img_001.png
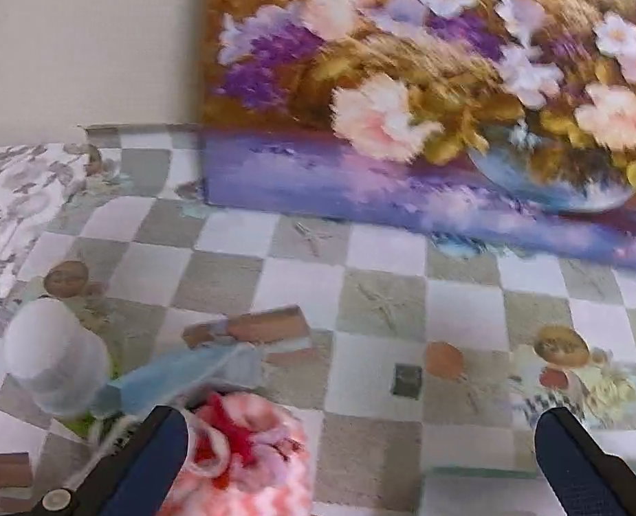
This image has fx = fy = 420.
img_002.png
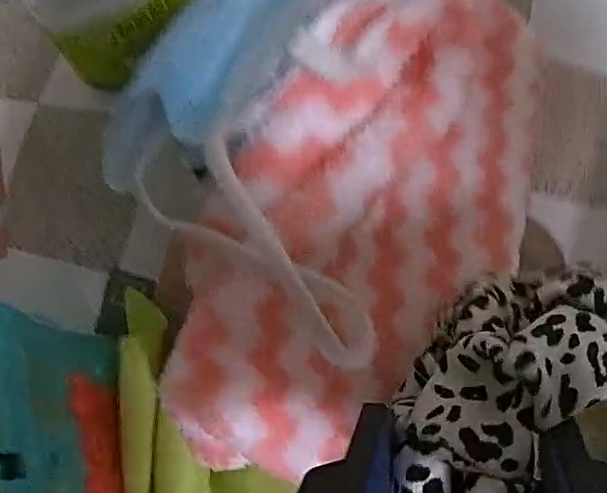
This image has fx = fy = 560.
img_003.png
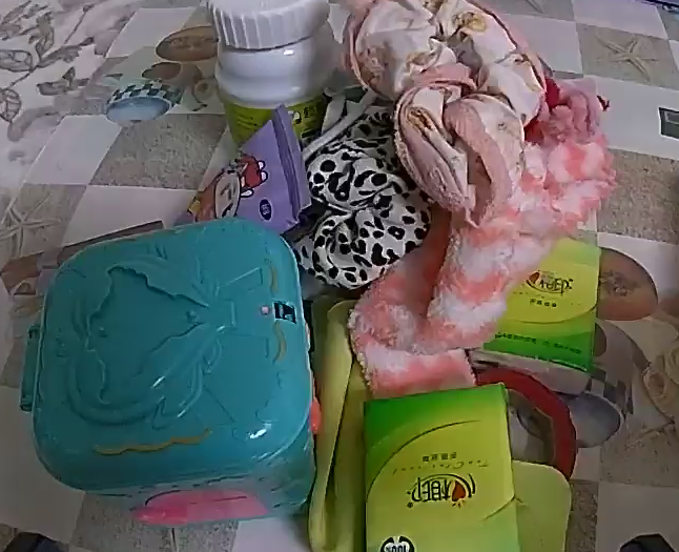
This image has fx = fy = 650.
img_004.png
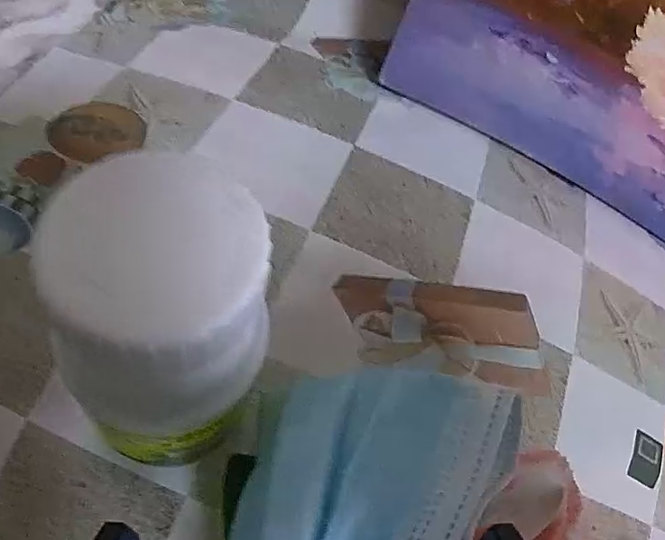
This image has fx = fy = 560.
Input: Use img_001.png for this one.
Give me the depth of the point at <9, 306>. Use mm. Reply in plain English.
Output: Maybe 319 mm.
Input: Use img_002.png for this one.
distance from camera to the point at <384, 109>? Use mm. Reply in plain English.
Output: Roughly 142 mm from the viewpoint.
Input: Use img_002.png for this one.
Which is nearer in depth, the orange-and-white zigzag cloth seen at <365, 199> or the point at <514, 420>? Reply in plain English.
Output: Going with the point at <514, 420>.
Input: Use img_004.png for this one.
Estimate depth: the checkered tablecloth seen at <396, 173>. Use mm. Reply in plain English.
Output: Roughly 275 mm from the viewpoint.
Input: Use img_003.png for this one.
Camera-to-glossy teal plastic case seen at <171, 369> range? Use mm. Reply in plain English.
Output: Approximately 167 mm.
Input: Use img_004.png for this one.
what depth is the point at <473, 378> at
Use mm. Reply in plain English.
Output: About 225 mm.
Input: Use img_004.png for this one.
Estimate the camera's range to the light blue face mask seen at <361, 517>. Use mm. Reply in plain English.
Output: I'd estimate 117 mm.
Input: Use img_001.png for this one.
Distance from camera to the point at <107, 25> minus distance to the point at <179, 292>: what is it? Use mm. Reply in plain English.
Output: The gap is 56 mm.
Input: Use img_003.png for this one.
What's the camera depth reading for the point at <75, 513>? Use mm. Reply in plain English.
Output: The camera is 232 mm from the point at <75, 513>.
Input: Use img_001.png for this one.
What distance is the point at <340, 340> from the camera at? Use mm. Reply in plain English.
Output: 303 mm from the camera.
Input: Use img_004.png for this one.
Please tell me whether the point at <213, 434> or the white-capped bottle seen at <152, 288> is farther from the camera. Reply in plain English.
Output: The point at <213, 434> is more distant.
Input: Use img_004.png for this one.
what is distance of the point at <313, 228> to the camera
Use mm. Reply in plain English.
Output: It's about 245 mm away.
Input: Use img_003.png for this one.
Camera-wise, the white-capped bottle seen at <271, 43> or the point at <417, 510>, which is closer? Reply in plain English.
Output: The point at <417, 510> sits closer.
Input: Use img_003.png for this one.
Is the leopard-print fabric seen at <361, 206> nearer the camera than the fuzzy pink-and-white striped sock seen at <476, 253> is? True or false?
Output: false
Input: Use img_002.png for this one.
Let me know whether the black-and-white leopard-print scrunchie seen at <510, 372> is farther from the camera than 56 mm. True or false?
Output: true
